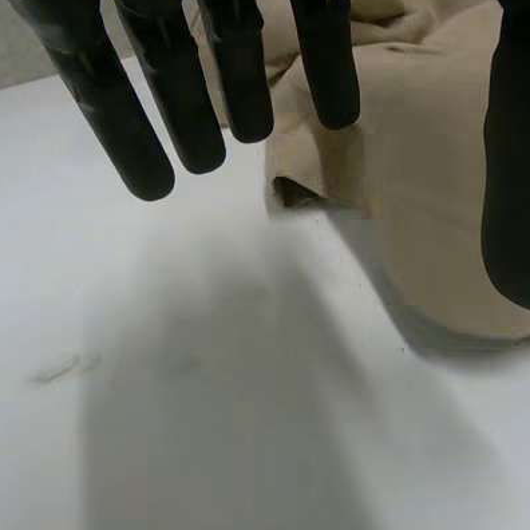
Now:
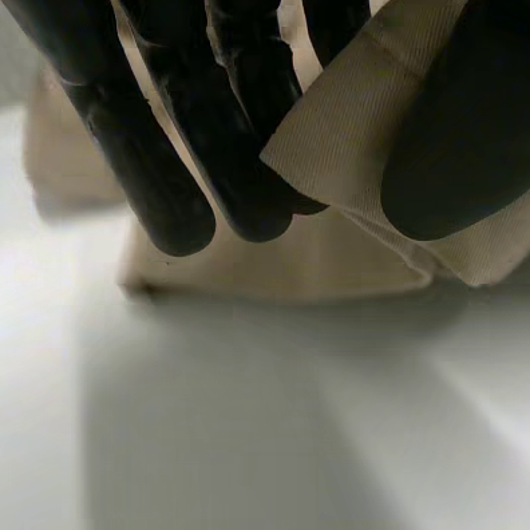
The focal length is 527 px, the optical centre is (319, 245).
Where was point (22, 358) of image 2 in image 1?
[178, 264]
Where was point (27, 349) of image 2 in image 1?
[181, 258]
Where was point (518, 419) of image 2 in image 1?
out of view
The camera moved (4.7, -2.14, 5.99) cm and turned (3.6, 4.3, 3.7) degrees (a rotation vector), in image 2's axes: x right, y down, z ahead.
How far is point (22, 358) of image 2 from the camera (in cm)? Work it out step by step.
Same point in image 1: (178, 264)
Lens distortion: small
Without the rotation = (178, 264) rotated by (-3.6, -4.3, -3.7) degrees = (137, 309)
Shift in x = 137 - 22 = 115 px
Pixels from centre = 137 - 319 = -182 px
Depth = (focal length * move right - pixels from centre * move ahead) / shift = (527 * 4.7 - (-182) * 5.99) / 115 = (2476.9 - (-1090.18)) / 115 = 3567.08 / 115 = 31.0 cm
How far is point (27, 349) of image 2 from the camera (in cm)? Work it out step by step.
Same point in image 1: (181, 258)
Lens distortion: small
Without the rotation = (181, 258) rotated by (-3.6, -4.3, -3.7) degrees = (139, 302)
Shift in x = 139 - 27 = 112 px
Pixels from centre = 139 - 319 = -180 px
Depth = (focal length * move right - pixels from centre * move ahead) / shift = (527 * 4.7 - (-180) * 5.99) / 112 = (2476.9 - (-1078.2)) / 112 = 3555.1 / 112 = 31.7 cm
